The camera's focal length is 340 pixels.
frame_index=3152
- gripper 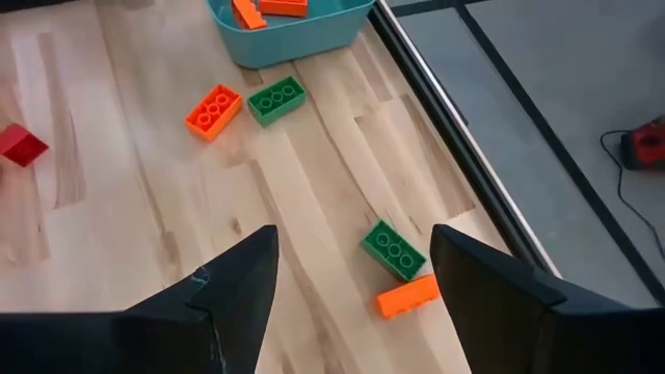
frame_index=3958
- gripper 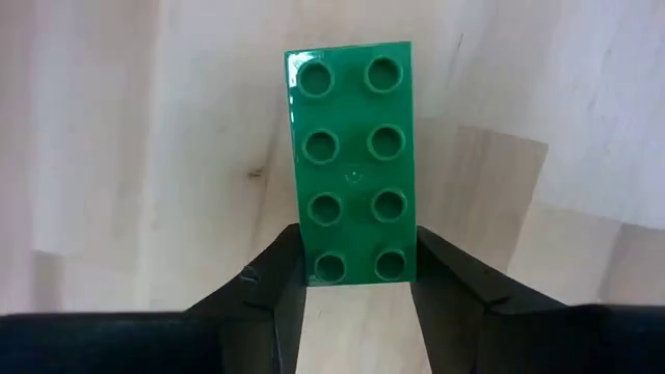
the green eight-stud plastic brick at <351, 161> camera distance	8.2cm
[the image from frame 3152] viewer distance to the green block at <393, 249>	35.6cm
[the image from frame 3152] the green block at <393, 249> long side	6.4cm
